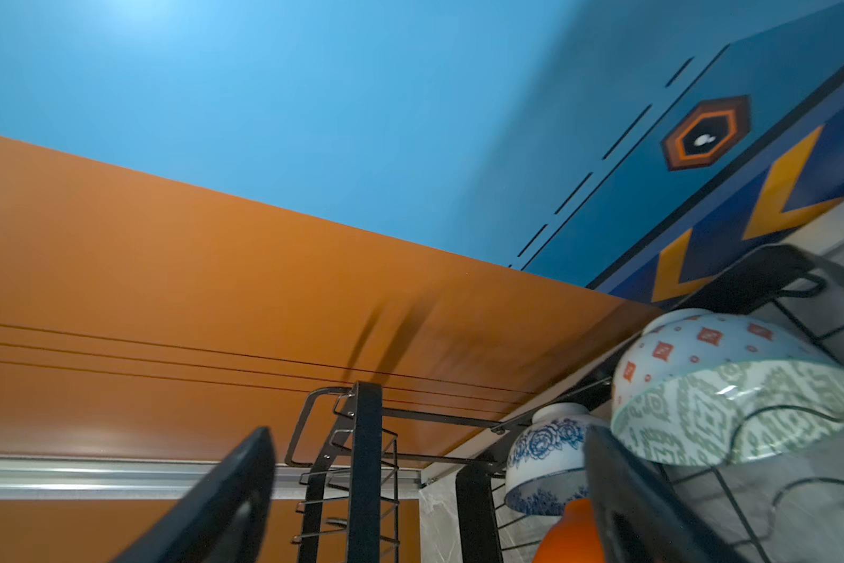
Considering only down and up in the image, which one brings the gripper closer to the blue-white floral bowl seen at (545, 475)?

Down

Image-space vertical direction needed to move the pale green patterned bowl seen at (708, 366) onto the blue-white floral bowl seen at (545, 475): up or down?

Down

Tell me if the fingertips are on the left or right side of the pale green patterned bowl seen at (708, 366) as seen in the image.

Left

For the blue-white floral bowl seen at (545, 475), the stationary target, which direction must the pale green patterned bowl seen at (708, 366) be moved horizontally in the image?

Left

